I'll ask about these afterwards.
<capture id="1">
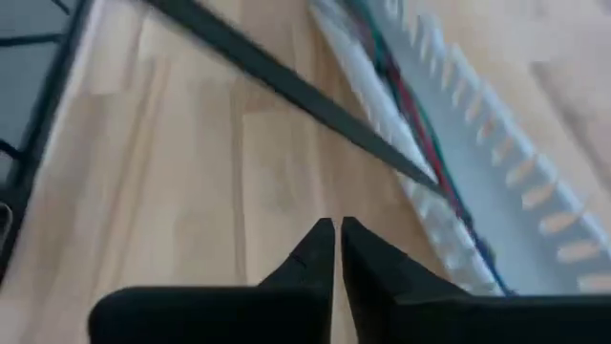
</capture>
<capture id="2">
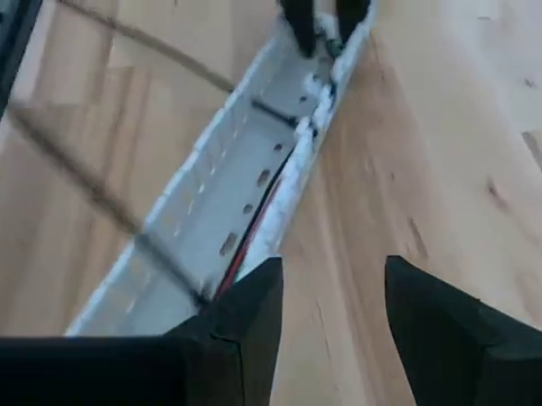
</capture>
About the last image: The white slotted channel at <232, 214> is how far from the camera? 21.5 centimeters.
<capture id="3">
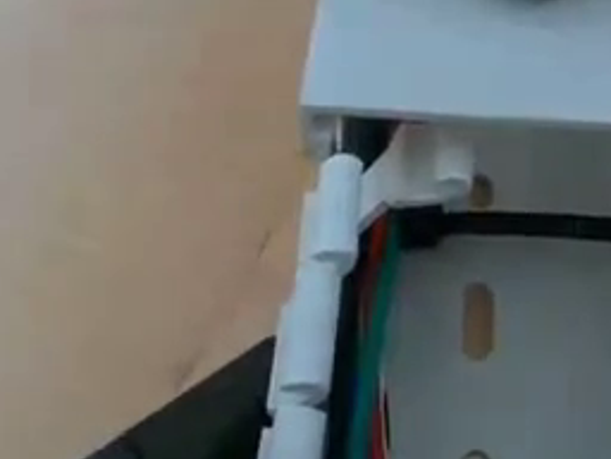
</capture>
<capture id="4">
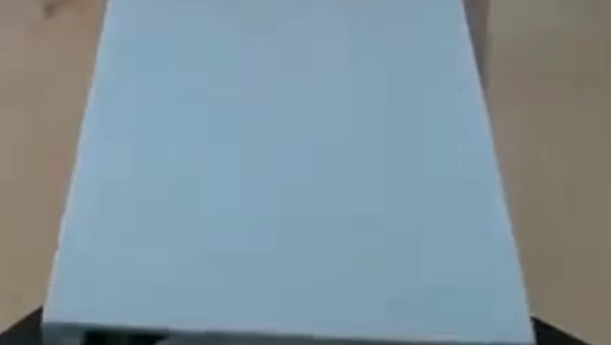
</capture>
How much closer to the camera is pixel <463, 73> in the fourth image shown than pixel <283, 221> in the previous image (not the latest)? 4.1 centimeters.
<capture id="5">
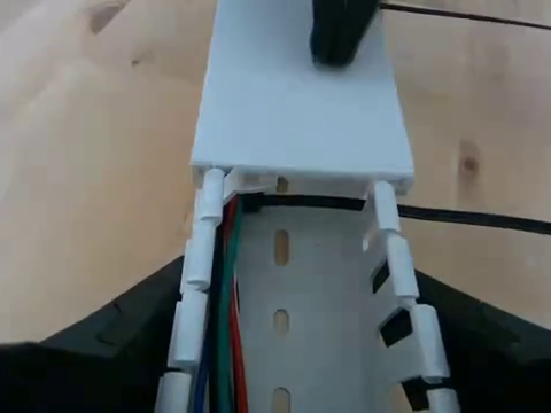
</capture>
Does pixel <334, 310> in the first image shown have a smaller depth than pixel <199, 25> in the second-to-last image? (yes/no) No.
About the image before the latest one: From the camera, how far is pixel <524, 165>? 14.0 centimeters.
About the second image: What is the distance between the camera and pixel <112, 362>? 3.7 centimeters.
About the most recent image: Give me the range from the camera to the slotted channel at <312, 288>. 11.2 centimeters.
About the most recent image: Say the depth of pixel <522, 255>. 13.3 centimeters.
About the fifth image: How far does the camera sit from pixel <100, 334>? 6.0 centimeters.
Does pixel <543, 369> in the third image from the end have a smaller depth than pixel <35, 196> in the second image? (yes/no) Yes.
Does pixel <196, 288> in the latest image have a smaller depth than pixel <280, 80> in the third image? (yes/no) Yes.
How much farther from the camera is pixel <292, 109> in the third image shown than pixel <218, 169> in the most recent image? 6.7 centimeters.
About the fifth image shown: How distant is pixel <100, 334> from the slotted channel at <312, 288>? 6.6 centimeters.
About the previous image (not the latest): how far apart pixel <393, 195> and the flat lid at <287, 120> 1.6 centimeters.
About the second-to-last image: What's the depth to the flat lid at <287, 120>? 9.2 centimeters.
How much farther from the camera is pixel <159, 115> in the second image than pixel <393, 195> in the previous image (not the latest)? 15.9 centimeters.
